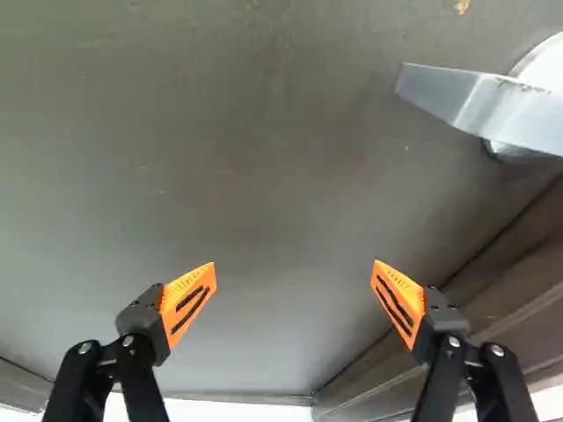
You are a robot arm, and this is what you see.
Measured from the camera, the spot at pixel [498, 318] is 198 mm away.
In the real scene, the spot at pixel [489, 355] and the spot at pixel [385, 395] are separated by 379 mm, point to point.
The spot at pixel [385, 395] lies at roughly 370 mm from the camera.
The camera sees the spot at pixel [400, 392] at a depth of 338 mm.
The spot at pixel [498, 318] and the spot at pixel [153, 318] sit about 295 mm from each other.
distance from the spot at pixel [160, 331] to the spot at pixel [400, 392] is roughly 407 mm
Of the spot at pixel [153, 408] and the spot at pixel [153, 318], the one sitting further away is the spot at pixel [153, 318].
